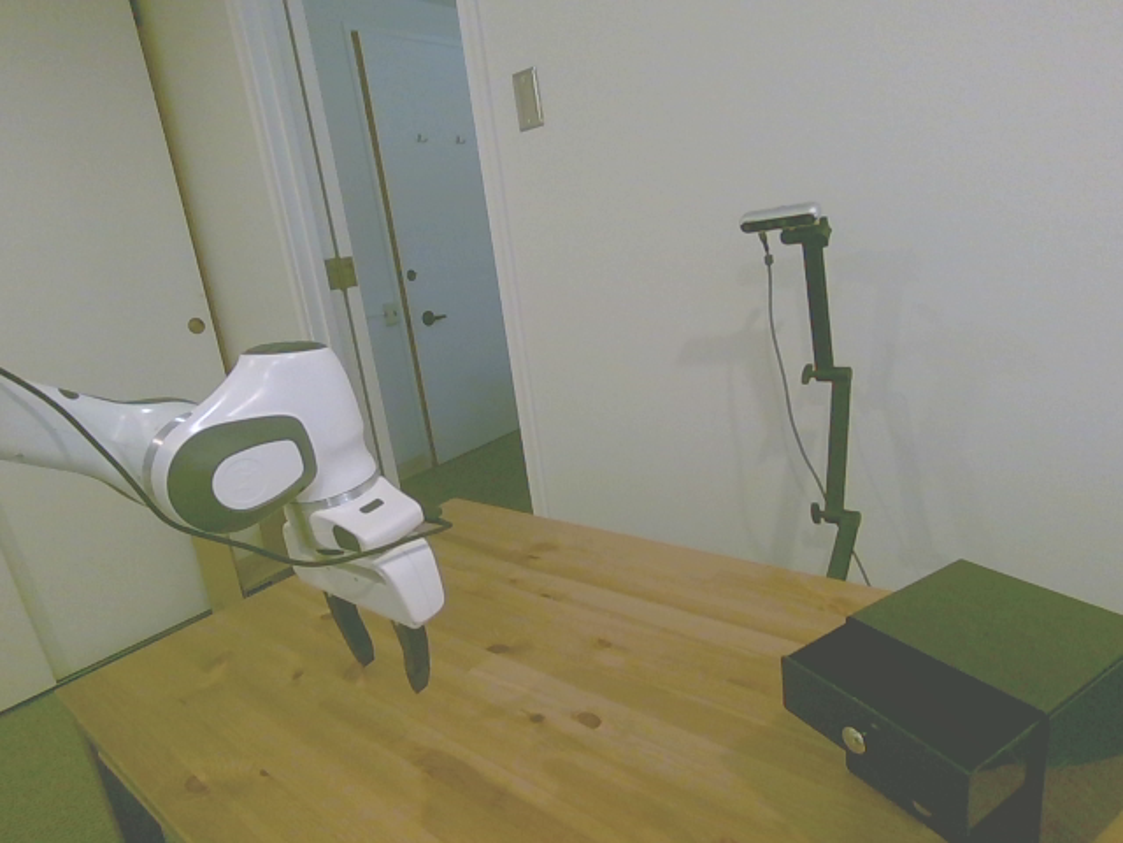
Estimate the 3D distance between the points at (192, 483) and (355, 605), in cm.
26.3
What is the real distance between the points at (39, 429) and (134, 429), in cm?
6.4
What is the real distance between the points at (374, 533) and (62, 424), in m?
0.25
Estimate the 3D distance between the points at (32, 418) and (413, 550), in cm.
29.9
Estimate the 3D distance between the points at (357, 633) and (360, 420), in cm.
24.6
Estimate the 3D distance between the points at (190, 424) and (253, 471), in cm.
5.9
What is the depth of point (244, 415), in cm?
53.1
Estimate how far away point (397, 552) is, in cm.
58.9
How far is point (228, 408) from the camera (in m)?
0.53
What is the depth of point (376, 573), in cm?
61.5
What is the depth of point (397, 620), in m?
0.63
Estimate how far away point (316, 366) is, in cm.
57.1
